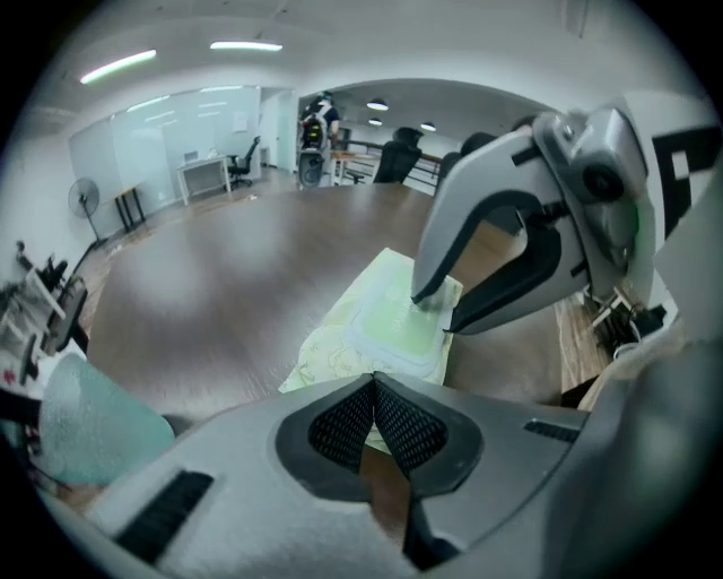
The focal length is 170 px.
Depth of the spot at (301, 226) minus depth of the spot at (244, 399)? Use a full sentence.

From the viewpoint, the spot at (301, 226) is farther than the spot at (244, 399) by approximately 21.7cm.

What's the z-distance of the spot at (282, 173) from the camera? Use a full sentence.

The spot at (282, 173) is at a depth of 384.0cm.

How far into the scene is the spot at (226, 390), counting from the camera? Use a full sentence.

The distance from the camera to the spot at (226, 390) is 11.5cm.

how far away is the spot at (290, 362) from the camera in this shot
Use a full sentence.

The spot at (290, 362) has a depth from the camera of 14.8cm.

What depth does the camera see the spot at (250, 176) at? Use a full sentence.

By my estimate, the spot at (250, 176) is 316.8cm from the camera.

